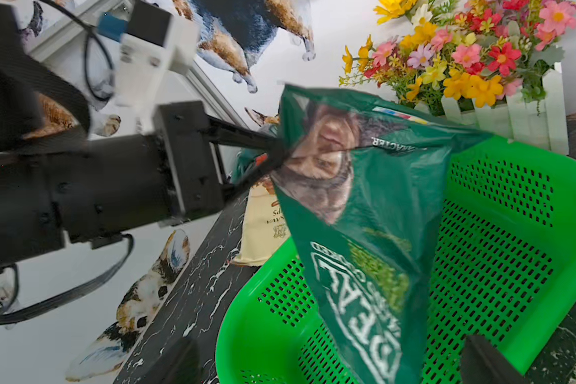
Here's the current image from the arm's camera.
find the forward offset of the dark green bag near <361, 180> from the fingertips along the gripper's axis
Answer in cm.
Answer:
It's 15.3 centimeters.
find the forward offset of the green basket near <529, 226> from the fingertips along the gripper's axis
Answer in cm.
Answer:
It's 24.8 centimeters.
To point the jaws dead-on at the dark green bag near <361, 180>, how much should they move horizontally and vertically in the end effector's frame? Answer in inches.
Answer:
To center the dark green bag near <361, 180> on the tool axis, the gripper moves 0.8 inches to the right and 1.4 inches down.
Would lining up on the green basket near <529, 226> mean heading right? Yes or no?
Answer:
yes
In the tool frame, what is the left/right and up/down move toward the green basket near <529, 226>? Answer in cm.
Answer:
Aligning the claw with the green basket near <529, 226> in the gripper's frame takes 22.0 centimeters to the right and 14.6 centimeters down.
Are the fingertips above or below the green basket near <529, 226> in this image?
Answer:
The fingertips appear below the green basket near <529, 226> in the image.
